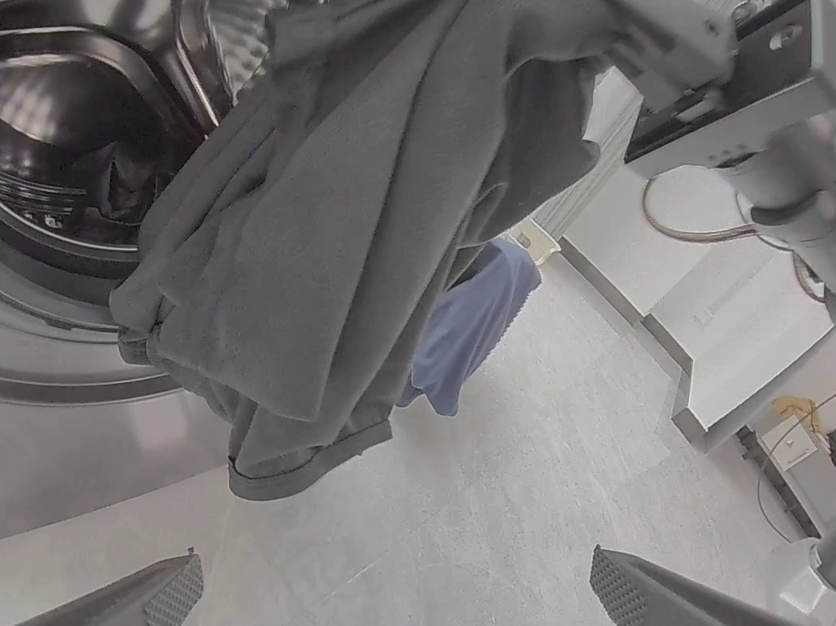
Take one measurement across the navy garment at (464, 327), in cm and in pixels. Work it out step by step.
Actual size ≈ 29.0 cm
Edges: (422, 394), (517, 246)
Size in pixels = √((517 - 422)² + (394 - 246)²) = 176 px
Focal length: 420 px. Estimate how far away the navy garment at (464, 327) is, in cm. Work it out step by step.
Depth = focal length × actual size / size in pixels = 420 × 29.0 / 176 = 69.2 cm
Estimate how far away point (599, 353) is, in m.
1.605
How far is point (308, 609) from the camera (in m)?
0.466
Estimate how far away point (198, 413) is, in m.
0.388
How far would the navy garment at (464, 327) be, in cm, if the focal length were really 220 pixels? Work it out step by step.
Depth = focal length × actual size / size in pixels = 220 × 29.0 / 176 = 36.2 cm
